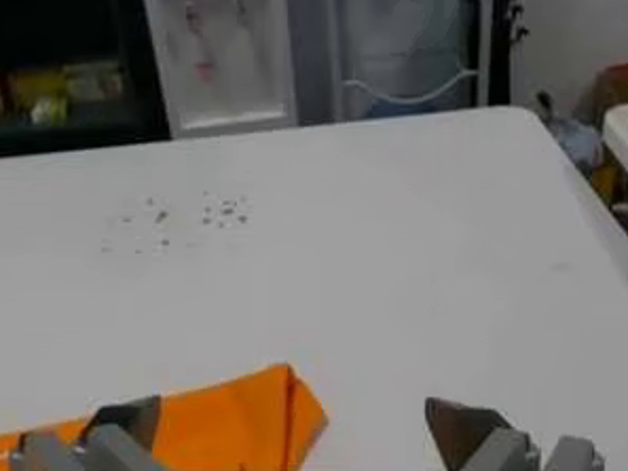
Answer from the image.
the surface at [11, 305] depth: 473 millimeters
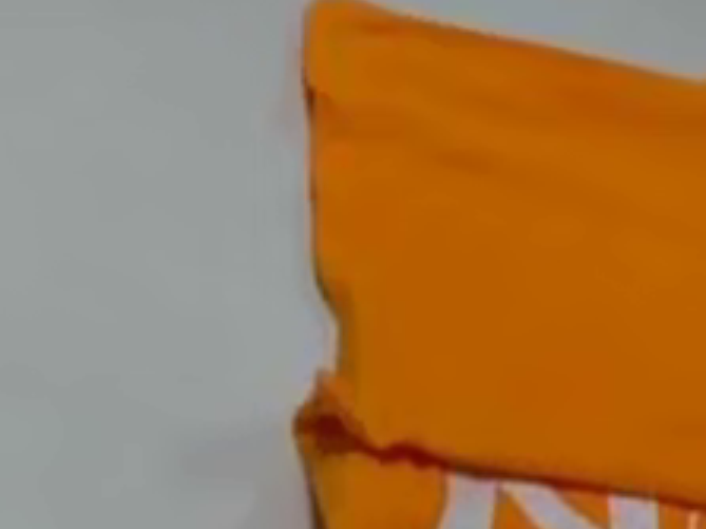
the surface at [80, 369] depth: 284 millimeters
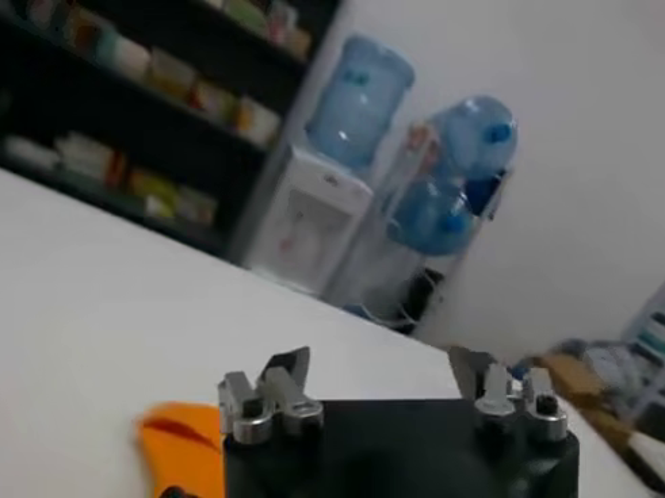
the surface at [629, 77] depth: 1833 millimeters
